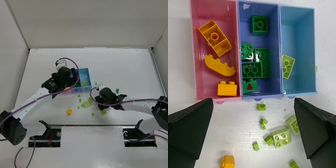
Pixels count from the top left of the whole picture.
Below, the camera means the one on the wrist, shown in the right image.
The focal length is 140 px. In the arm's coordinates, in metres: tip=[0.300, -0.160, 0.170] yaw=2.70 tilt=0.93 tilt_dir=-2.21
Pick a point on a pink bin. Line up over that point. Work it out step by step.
Pink bin: pixel (227, 17)
Where the gripper would land: (241, 96)
Gap right in the picture ≈ -0.022 m
Gap up in the picture ≈ 0.159 m
Picture right, in the arm's axes = (cos(yaw), sin(yaw)) = (cos(2.70), sin(2.70)) = (-0.904, 0.427)
Picture up, in the arm's axes = (-sin(yaw), cos(yaw)) = (-0.427, -0.904)
Move = gap right · picture right + gap up · picture up = -0.022 · (-0.904, 0.427) + 0.159 · (-0.427, -0.904) = (-0.048, -0.153) m
Target = tip + move = (0.300, -0.160) + (-0.048, -0.153) = (0.252, -0.313) m
Length of the move = √((-0.048)² + (-0.153)²) = 0.160 m
Lined up already (within 0.02 m)? 0.160 ≥ 0.02, so no
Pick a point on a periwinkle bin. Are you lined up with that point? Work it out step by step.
Periwinkle bin: pixel (246, 35)
Where the gripper would land: (241, 96)
Gap right in the picture ≈ 0.020 m
Gap up in the picture ≈ 0.129 m
Picture right, in the arm's axes = (cos(yaw), sin(yaw)) = (cos(2.70), sin(2.70)) = (-0.904, 0.427)
Picture up, in the arm's axes = (-sin(yaw), cos(yaw)) = (-0.427, -0.904)
Move = gap right · picture right + gap up · picture up = 0.020 · (-0.904, 0.427) + 0.129 · (-0.427, -0.904) = (-0.073, -0.108) m
Target = tip + move = (0.300, -0.160) + (-0.073, -0.108) = (0.227, -0.268) m
Length of the move = √((-0.073)² + (-0.108)²) = 0.130 m
Lined up (within 0.02 m)? 0.130 ≥ 0.02, so no
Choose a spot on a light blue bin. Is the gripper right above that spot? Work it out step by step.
Light blue bin: pixel (298, 31)
Where the gripper would land: (241, 96)
Gap right in the picture ≈ 0.139 m
Gap up in the picture ≈ 0.142 m
Picture right, in the arm's axes = (cos(yaw), sin(yaw)) = (cos(2.70), sin(2.70)) = (-0.904, 0.427)
Picture up, in the arm's axes = (-sin(yaw), cos(yaw)) = (-0.427, -0.904)
Move = gap right · picture right + gap up · picture up = 0.139 · (-0.904, 0.427) + 0.142 · (-0.427, -0.904) = (-0.186, -0.069) m
Target = tip + move = (0.300, -0.160) + (-0.186, -0.069) = (0.114, -0.229) m
Length of the move = √((-0.186)² + (-0.069)²) = 0.198 m
Lined up (within 0.02 m)? 0.198 ≥ 0.02, so no
